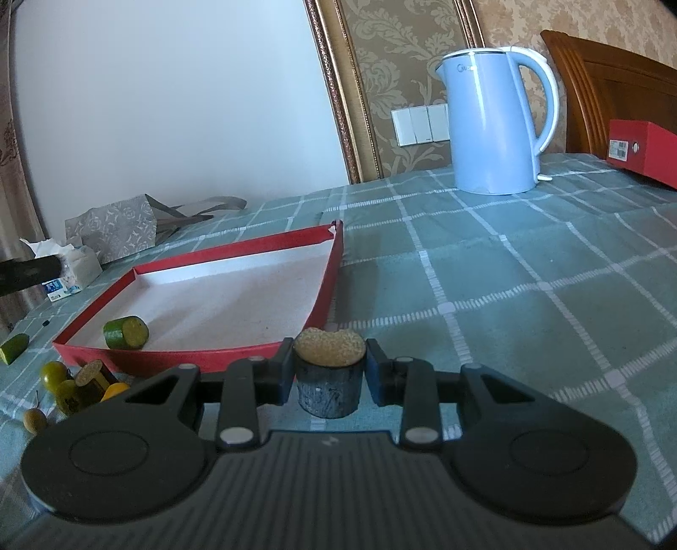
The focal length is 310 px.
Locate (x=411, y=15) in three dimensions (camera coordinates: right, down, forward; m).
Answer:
(0.197, -0.605, 0.556)

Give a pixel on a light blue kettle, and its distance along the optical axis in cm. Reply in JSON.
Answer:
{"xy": [495, 123], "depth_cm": 39.1}

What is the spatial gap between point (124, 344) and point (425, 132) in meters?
0.726

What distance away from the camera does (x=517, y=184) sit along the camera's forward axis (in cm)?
41.2

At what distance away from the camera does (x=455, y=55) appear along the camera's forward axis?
0.377 m

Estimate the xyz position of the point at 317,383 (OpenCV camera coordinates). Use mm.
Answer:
(-4, 45, 119)

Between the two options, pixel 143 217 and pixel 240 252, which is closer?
pixel 240 252

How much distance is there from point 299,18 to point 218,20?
9.09 inches

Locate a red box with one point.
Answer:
(643, 148)

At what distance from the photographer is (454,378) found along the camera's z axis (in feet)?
0.276

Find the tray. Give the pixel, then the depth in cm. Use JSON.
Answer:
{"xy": [326, 271], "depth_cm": 25.1}

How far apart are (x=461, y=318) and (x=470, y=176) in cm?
32.8

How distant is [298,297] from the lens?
0.288m

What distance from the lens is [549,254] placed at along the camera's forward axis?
0.822 feet

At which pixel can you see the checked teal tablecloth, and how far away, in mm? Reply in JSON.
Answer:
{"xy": [508, 275], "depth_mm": 241}

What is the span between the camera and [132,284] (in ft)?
1.315

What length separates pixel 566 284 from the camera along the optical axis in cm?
20.8

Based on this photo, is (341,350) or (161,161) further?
(161,161)

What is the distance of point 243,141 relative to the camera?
31.15 inches

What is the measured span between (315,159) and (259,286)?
1.874 feet
